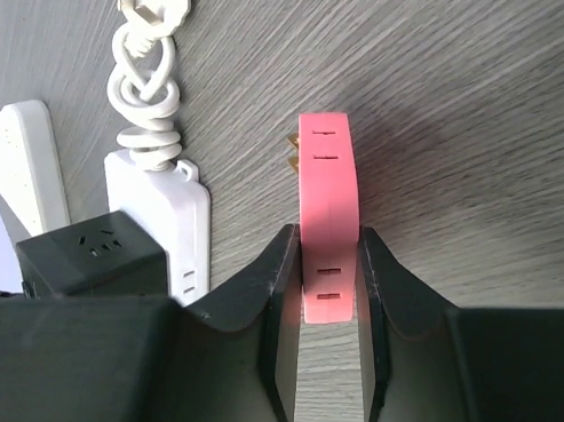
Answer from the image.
If the black plug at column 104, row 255 were pushed farther away from the gripper in the camera view, which side of the gripper would it end up on, left or right? Left
If a spotlight crossed the photo starting at the right edge, would it light the white power strip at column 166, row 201 before or after lighting the centre? After
Assuming x increases rightward, does the white power strip have a larger x-coordinate than the image's centre pixel? No
